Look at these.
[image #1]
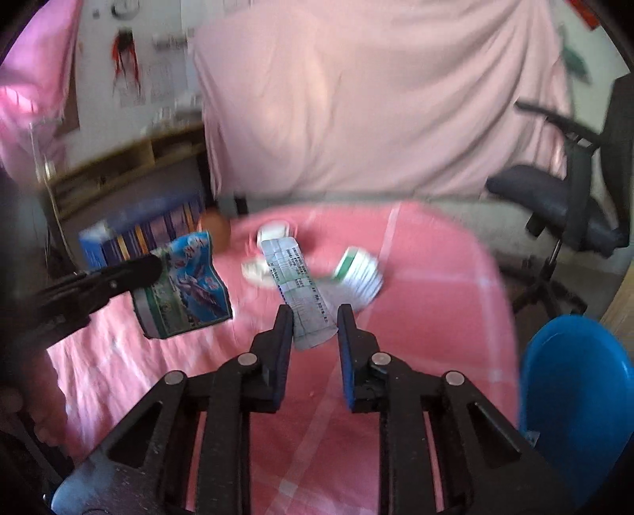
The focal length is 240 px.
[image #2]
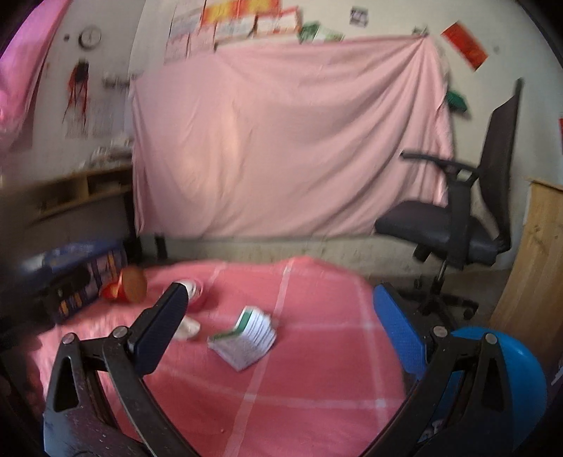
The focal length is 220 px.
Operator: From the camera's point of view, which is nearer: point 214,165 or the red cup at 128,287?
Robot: the red cup at 128,287
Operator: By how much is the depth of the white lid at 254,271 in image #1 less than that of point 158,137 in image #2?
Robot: 86.3 cm
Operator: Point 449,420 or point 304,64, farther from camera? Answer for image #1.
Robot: point 304,64
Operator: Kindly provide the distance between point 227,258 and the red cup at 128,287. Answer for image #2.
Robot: ~114.2 cm
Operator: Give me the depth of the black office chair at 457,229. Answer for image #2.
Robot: ~37.9 cm
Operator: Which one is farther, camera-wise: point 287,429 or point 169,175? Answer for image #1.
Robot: point 169,175
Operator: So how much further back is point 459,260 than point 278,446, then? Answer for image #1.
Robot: ~11.1 cm
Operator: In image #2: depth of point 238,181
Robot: ~112.9 cm
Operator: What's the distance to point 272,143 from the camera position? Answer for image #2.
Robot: ~104.7 cm
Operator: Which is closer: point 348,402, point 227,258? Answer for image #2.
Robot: point 348,402
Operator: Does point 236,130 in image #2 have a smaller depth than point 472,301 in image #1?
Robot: no
